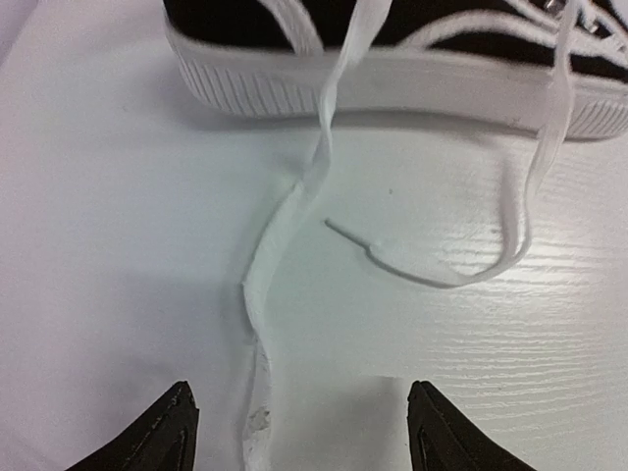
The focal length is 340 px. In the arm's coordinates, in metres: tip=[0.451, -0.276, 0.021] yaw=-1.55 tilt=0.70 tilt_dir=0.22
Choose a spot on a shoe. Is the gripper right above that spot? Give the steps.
Shoe: pixel (258, 58)
Where the gripper would land: (310, 392)
Offset right in the picture: about -0.010 m
Offset up in the picture: about 0.105 m
Picture right, in the arm's axes = (cos(yaw), sin(yaw)) = (cos(-1.55), sin(-1.55)) = (0.021, -1.000)
Picture up, in the arm's axes = (-sin(yaw), cos(yaw)) = (1.000, 0.021)
Move = offset right * picture right + offset up * picture up = -0.010 * (0.021, -1.000) + 0.105 * (1.000, 0.021) = (0.105, 0.012) m
New position = tip + move = (0.451, -0.276) + (0.105, 0.012) = (0.556, -0.264) m
Distance to move = sqrt(0.105^2 + 0.012^2) = 0.106 m
Lined up (within 0.02 m)? 0.106 >= 0.02, so no
